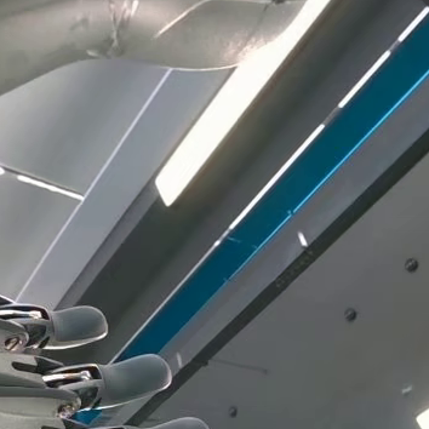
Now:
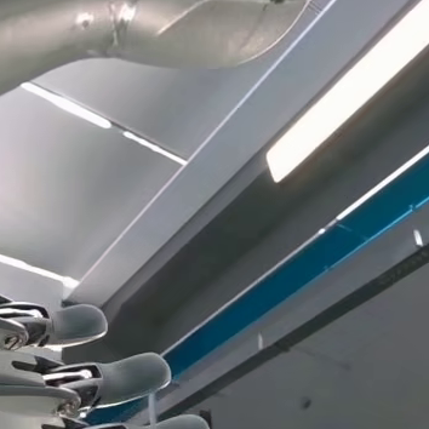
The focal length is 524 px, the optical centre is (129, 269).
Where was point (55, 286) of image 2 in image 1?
out of view
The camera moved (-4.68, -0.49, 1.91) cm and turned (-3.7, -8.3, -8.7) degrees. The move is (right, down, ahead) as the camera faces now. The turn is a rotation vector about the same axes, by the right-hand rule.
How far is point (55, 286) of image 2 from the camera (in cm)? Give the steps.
In image 1: out of view, so can't triangulate
Estimated depth ≈ 297.2 cm
